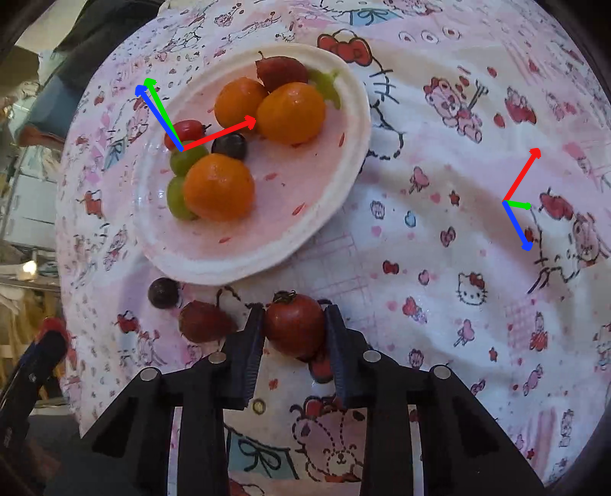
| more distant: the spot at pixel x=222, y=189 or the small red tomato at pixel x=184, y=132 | the small red tomato at pixel x=184, y=132 |
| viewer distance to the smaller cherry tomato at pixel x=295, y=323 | 0.11 meters |
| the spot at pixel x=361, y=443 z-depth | 0.09 meters |
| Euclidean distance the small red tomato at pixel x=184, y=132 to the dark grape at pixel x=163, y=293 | 0.13 meters |
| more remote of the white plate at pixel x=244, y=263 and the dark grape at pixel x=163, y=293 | the dark grape |
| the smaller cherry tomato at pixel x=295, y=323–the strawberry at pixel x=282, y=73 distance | 0.15 meters |
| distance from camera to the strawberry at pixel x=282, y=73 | 0.12 meters |
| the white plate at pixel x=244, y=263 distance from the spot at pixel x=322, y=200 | 0.05 meters |
